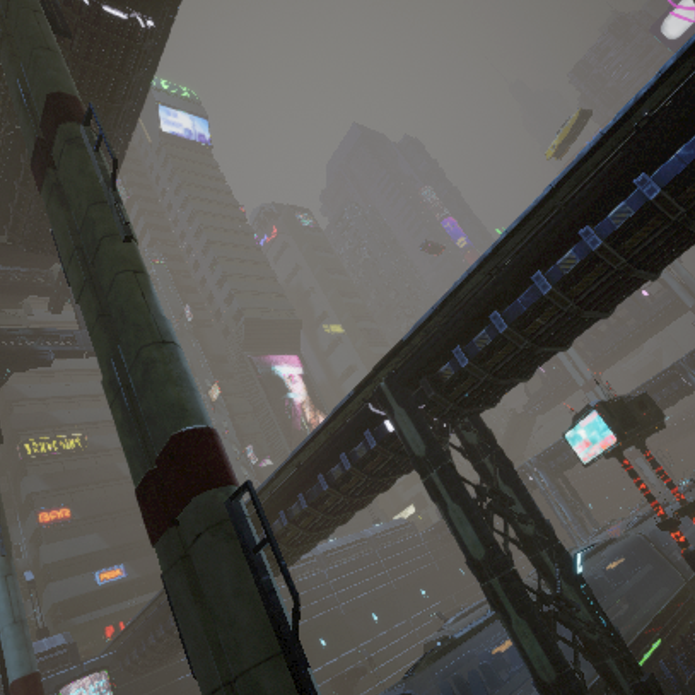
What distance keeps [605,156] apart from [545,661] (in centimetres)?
1115

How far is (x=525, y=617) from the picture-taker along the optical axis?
1245cm

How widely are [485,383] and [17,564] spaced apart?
43.4 m

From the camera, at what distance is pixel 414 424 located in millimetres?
14844

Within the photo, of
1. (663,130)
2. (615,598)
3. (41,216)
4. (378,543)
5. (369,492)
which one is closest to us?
(663,130)

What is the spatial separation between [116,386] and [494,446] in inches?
418

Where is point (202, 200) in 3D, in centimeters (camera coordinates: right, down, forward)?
(-2095, -2086, 8072)

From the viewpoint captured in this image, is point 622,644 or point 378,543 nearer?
point 622,644

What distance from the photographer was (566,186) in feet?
38.5

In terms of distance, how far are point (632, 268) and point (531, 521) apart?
746 centimetres

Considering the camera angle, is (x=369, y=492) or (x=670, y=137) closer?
(x=670, y=137)

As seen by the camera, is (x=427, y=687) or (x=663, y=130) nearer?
(x=663, y=130)

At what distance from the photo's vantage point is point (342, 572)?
140ft

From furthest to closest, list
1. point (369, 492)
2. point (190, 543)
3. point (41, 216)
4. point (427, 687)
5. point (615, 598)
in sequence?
point (427, 687) > point (41, 216) > point (615, 598) > point (369, 492) > point (190, 543)

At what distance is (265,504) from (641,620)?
51.4ft

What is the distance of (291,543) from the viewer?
1985 cm

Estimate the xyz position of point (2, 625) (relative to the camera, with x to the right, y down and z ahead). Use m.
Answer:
(-12.06, 9.80, 18.53)

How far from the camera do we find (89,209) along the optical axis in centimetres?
1105

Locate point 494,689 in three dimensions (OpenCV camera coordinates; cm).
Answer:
(454, 1058, 1617)

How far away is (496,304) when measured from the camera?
1315 cm

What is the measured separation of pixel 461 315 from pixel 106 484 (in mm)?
43156

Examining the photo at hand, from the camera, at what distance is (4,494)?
1751 inches

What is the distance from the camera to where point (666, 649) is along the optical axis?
19261 mm
